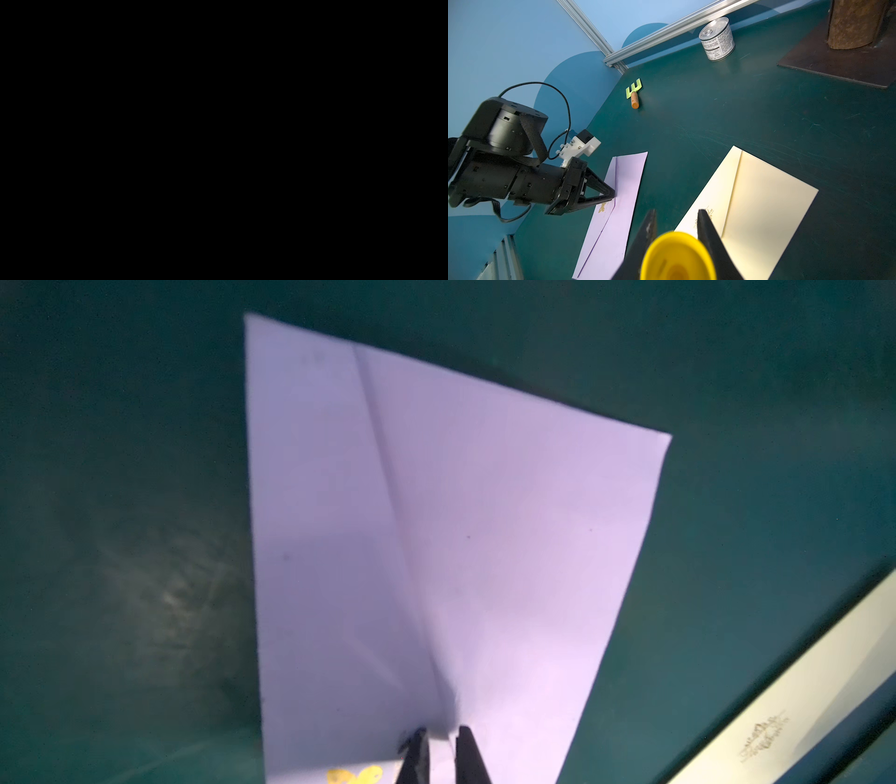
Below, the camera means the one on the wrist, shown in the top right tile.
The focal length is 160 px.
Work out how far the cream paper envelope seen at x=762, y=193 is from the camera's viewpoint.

20.4 cm

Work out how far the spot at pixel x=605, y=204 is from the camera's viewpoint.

34.6 cm

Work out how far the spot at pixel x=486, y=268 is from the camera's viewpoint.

44.6 cm

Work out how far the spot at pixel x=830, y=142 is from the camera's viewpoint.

19.8 cm

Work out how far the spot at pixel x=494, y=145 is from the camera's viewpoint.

20.6 cm

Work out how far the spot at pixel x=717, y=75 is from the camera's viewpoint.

39.2 cm

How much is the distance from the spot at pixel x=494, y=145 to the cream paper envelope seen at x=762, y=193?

35.7 cm

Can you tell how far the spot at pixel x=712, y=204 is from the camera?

23.0 cm

